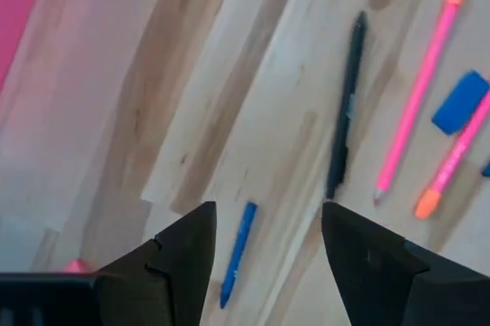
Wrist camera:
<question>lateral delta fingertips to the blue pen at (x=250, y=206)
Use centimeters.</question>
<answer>Left 0.8 cm</answer>
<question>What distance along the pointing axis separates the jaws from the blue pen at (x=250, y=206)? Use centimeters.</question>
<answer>11.0 cm</answer>
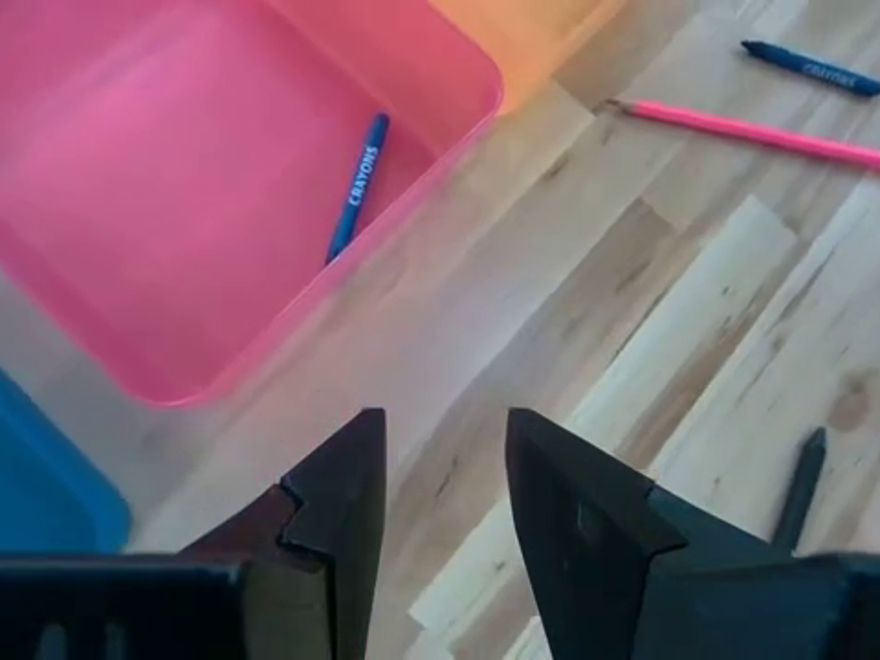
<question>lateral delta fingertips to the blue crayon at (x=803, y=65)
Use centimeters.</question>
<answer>Right 21.9 cm</answer>
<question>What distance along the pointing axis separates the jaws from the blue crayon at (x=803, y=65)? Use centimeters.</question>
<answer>27.4 cm</answer>
